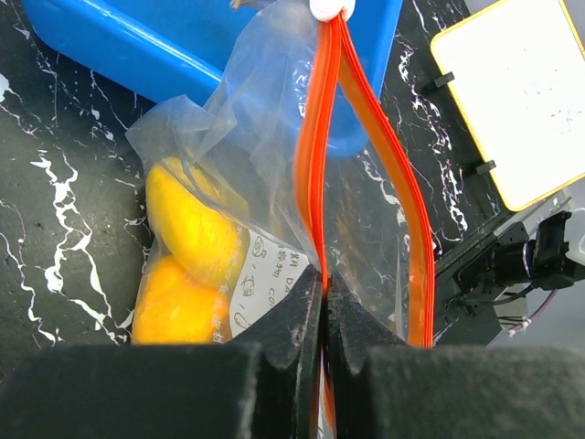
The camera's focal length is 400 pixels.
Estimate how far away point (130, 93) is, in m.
0.365
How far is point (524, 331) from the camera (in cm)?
61.7
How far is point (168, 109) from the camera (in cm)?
31.8
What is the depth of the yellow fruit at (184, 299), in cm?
30.6
